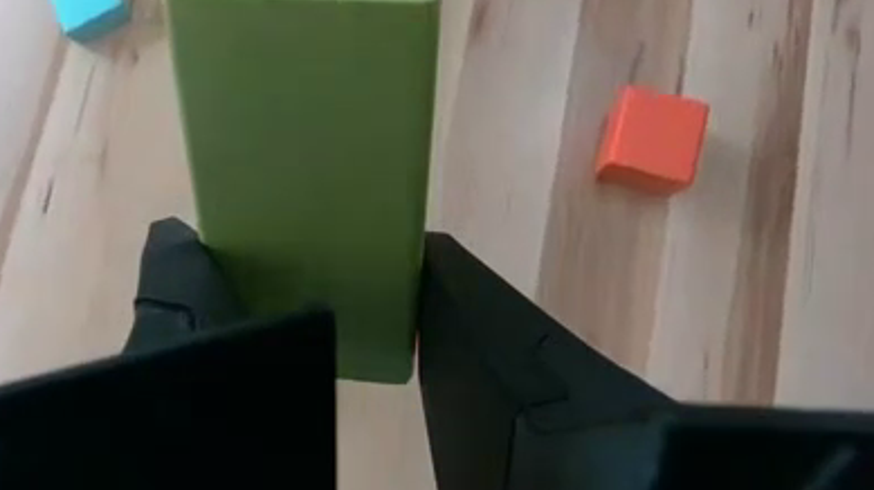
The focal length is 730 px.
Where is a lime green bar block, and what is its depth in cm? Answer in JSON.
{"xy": [299, 129], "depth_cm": 8.0}
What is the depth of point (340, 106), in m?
0.078
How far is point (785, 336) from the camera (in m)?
0.255
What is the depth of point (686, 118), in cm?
25.1
